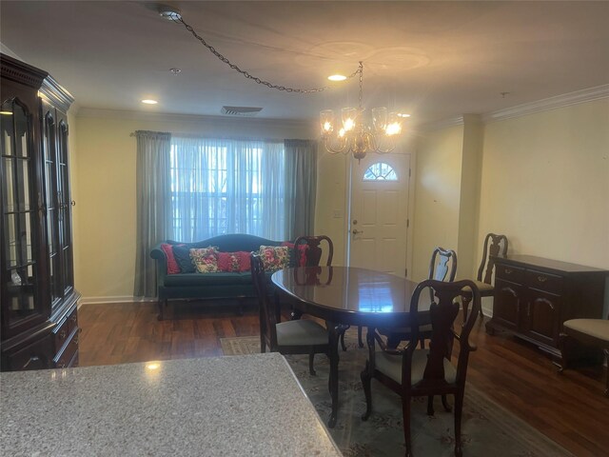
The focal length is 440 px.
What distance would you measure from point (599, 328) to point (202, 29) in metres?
3.48

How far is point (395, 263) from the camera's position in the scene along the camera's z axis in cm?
654

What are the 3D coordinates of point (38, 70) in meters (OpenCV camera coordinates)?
(-1.29, -0.76, 2.15)

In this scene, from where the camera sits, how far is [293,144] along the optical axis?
19.4 feet

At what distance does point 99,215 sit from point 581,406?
5.23m

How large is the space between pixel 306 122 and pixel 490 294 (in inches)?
125

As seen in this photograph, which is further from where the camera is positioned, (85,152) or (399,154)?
(399,154)

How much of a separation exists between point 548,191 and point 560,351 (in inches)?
63.0

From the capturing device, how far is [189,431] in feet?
3.26

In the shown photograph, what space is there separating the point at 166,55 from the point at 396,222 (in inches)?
168

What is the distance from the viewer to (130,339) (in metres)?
4.24

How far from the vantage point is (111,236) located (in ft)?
18.1

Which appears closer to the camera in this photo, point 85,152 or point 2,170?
point 2,170

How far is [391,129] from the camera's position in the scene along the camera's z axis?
341 centimetres

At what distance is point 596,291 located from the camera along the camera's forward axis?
150 inches

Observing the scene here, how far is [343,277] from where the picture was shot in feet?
12.0

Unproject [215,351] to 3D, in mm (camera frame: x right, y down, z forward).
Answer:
(-800, 1108, 3986)

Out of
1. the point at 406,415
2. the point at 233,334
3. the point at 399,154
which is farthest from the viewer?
the point at 399,154

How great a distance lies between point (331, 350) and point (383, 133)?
1696 millimetres

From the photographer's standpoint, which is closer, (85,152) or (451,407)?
(451,407)

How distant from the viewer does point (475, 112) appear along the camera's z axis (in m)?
5.17

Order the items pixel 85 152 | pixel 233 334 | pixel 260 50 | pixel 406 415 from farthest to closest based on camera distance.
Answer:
pixel 85 152 → pixel 233 334 → pixel 260 50 → pixel 406 415

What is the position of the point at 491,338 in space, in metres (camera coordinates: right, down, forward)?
(1.87, 1.10, 4.43)
